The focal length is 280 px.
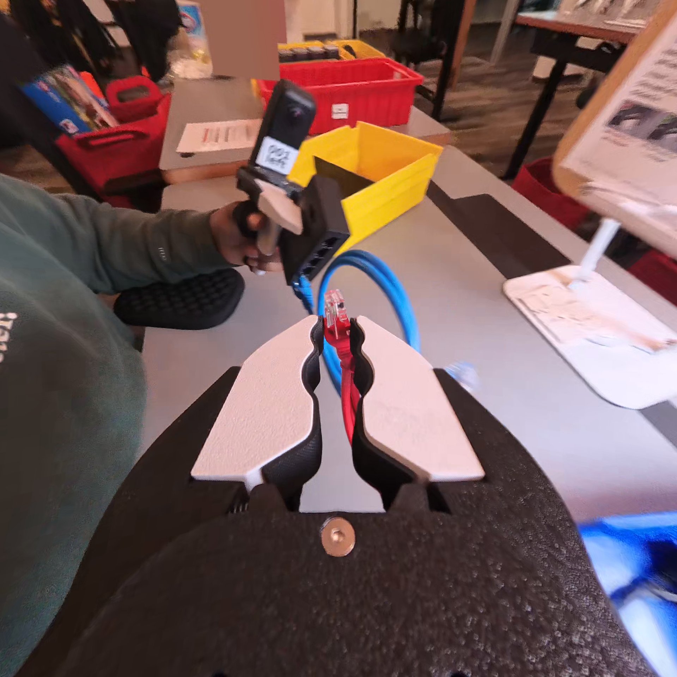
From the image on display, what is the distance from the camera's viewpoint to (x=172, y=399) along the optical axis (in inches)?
13.55

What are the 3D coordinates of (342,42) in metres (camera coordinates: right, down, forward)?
(0.016, -1.085, 1.042)

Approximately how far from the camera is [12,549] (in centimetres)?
19.1

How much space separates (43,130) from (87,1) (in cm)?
532.7

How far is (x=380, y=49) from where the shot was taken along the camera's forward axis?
377.5 centimetres

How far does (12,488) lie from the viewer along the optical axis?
20.0cm

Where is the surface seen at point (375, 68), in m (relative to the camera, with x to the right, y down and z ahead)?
(0.114, -0.834, 0.878)

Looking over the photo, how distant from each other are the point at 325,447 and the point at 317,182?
0.26 metres

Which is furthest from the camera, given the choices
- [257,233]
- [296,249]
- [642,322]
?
[642,322]

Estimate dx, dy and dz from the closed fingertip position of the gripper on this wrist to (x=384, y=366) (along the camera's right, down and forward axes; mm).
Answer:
(16, 18, -48)

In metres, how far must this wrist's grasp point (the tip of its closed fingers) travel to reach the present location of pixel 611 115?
0.40

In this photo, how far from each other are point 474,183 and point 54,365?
79.7 cm

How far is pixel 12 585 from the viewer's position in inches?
7.33

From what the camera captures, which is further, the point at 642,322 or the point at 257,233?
the point at 642,322

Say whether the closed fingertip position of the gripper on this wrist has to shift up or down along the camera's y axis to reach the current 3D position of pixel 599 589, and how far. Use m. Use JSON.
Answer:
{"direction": "down", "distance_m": 0.050}

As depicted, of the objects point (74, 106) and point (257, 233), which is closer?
point (257, 233)

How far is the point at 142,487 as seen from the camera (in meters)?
0.06

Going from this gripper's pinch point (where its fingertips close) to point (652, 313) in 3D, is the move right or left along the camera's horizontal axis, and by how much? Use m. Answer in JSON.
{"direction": "right", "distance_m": 0.459}

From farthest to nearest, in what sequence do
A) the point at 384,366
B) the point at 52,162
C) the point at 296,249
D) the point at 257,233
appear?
the point at 52,162, the point at 257,233, the point at 296,249, the point at 384,366

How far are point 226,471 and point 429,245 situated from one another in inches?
20.93

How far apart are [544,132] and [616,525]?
12.730ft

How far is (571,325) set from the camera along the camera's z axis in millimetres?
394

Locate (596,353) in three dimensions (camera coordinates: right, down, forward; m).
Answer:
(0.337, 0.020, 0.371)

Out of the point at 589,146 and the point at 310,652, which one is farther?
the point at 589,146

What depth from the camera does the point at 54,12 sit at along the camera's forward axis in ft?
8.46

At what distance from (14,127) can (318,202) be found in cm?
106.5

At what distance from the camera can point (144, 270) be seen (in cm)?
39.4
